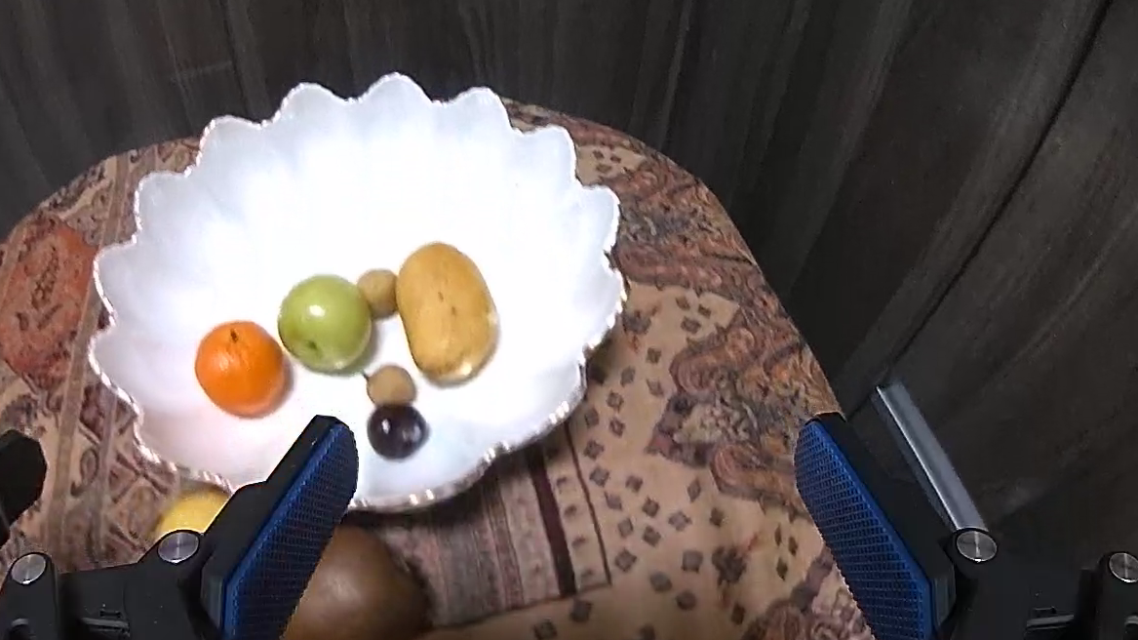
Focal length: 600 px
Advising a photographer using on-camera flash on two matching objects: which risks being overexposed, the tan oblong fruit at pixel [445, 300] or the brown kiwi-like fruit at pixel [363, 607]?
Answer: the brown kiwi-like fruit
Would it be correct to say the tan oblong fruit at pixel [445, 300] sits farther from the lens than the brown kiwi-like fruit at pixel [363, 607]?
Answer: yes
